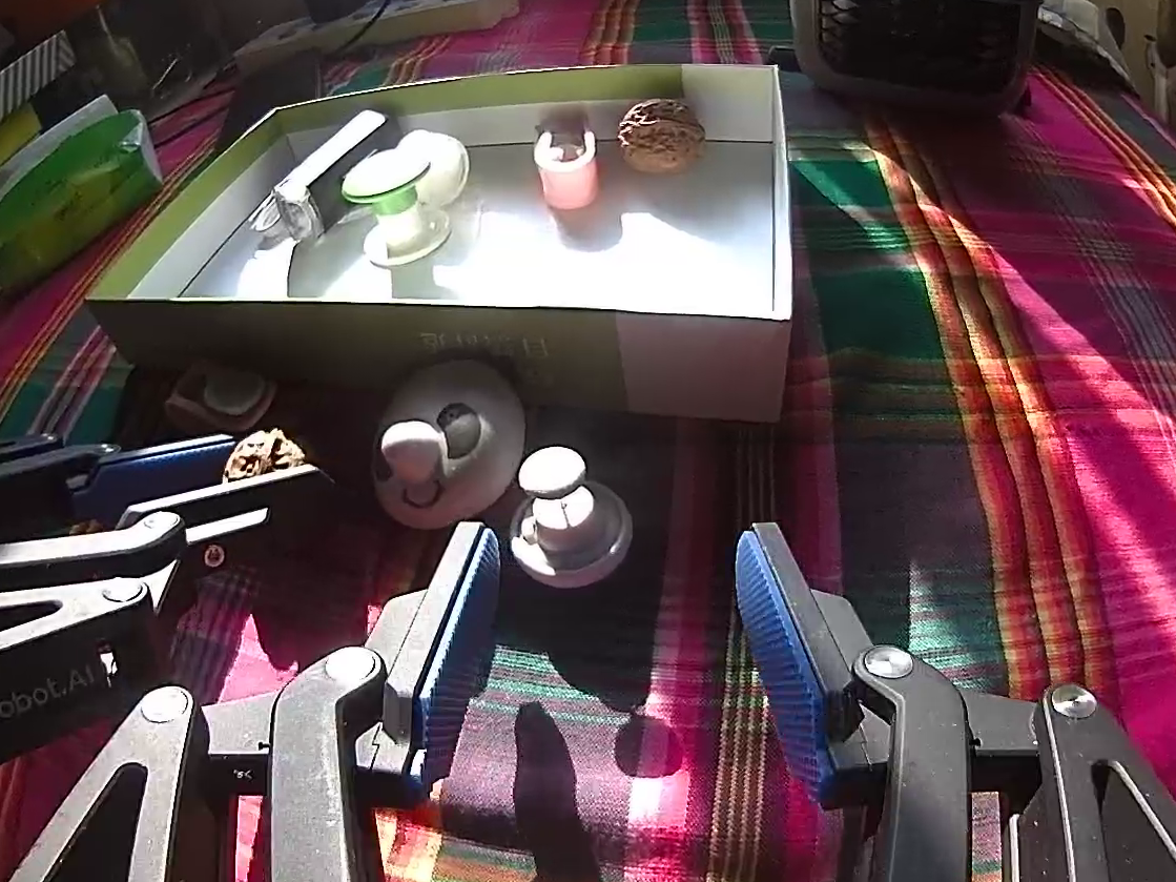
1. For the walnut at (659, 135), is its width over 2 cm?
yes
